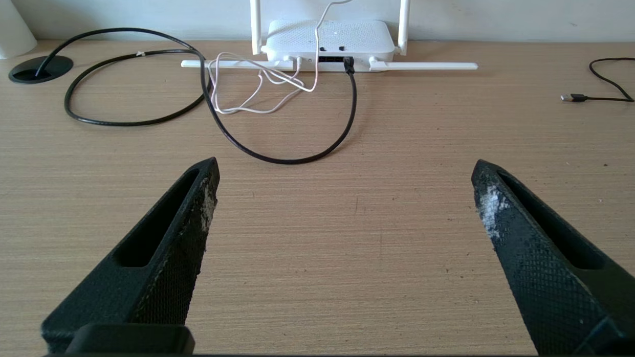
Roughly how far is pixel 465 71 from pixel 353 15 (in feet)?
0.705

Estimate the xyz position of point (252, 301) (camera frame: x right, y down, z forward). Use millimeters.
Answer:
(-56, 106, 285)

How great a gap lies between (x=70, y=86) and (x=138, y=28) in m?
0.165

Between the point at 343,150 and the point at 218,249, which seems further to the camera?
the point at 343,150

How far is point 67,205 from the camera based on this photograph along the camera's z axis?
0.353 meters

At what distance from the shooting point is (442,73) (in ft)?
1.740

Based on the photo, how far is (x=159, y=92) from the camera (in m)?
0.495

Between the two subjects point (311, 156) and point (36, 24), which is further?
point (36, 24)

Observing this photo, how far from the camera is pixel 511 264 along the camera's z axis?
9.4 centimetres

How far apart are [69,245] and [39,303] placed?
57 mm

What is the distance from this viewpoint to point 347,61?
519mm

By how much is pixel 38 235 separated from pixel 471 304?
41.6 centimetres

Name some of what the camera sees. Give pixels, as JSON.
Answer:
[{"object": "thick black ethernet cable", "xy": [298, 161]}, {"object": "thin white cord", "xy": [257, 87]}]

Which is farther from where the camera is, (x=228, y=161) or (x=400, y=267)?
(x=228, y=161)

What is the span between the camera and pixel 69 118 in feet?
1.485

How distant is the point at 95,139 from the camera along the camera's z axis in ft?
1.389

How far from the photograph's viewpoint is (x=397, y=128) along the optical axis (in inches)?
17.39

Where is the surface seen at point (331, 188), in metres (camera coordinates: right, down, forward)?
(0.016, 0.012, 0.369)
